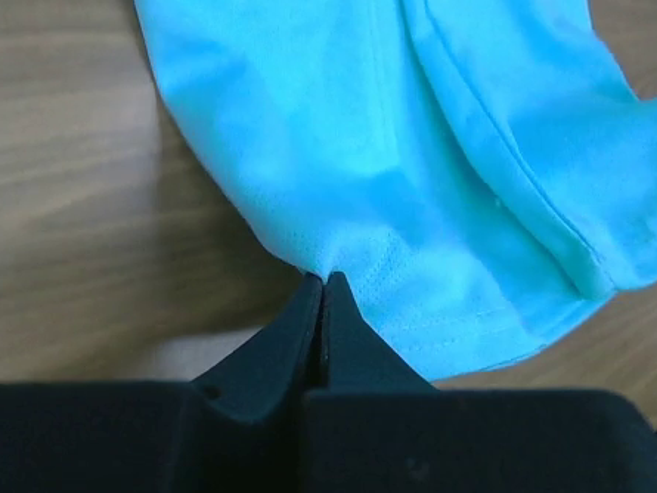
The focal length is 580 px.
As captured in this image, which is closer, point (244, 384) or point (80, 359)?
point (244, 384)

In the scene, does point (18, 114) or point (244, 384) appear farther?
point (18, 114)

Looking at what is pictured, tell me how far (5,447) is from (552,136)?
0.230m

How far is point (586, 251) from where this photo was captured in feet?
0.683

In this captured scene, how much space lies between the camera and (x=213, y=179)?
0.642 ft

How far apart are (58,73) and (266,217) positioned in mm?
76

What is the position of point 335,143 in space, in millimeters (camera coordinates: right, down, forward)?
(3, -37, 209)

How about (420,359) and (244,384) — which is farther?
(420,359)

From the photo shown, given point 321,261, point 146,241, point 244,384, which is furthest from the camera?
point 146,241

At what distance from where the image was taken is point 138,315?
183 mm

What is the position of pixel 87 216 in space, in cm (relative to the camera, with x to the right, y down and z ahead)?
(-7.2, -0.9, 17.6)

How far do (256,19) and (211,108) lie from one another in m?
0.038

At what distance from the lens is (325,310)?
0.117 metres

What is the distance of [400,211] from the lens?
0.696ft

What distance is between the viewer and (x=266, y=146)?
0.185m

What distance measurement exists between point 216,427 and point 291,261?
122 millimetres

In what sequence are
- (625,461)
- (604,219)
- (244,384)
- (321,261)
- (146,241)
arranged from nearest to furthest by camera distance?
(625,461) < (244,384) < (321,261) < (146,241) < (604,219)

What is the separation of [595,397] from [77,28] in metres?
0.185

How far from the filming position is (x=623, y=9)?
320mm

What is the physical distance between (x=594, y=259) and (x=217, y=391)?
0.564ft

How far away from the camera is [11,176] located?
0.544ft

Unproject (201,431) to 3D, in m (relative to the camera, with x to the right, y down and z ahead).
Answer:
(-0.009, 0.013, 0.042)

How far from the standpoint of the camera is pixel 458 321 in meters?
0.183
